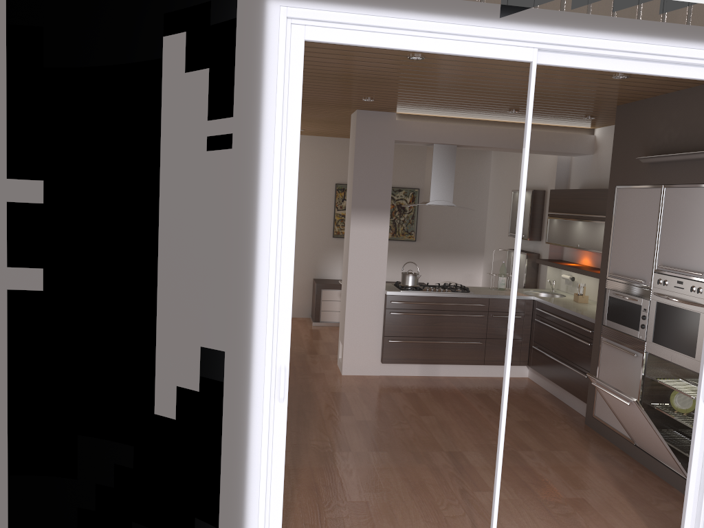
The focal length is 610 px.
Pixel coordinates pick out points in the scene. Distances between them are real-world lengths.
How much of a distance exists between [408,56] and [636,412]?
273 centimetres

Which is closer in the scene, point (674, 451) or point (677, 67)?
point (677, 67)

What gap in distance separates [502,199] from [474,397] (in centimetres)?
385

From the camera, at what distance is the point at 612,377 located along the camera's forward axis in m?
4.92

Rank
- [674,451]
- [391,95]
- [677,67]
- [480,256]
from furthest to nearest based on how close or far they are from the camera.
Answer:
[480,256] → [391,95] → [674,451] → [677,67]

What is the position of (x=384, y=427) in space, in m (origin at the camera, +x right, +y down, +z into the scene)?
(0.26, 1.32, 4.94)

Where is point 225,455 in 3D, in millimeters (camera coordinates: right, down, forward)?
(-561, 851, 2710)

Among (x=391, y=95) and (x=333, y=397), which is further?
(x=333, y=397)

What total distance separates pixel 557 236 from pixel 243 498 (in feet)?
15.8

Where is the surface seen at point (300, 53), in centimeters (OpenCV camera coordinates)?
(-22, -89, 259)

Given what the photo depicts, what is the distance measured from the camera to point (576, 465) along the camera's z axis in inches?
174

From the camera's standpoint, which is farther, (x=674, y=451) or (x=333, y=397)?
(x=333, y=397)

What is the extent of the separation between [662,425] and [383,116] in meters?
3.67

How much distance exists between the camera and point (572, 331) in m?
5.63

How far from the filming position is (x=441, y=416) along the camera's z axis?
525 cm

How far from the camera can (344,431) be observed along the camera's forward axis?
480cm

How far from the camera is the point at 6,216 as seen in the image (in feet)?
8.09

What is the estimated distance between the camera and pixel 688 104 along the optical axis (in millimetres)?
4150

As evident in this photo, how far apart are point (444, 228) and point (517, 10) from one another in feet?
22.1

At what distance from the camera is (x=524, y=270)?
726 cm

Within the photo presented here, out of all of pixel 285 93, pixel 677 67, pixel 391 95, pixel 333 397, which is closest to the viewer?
pixel 285 93

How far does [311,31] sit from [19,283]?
63.0 inches

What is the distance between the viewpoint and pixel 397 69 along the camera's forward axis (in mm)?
4098
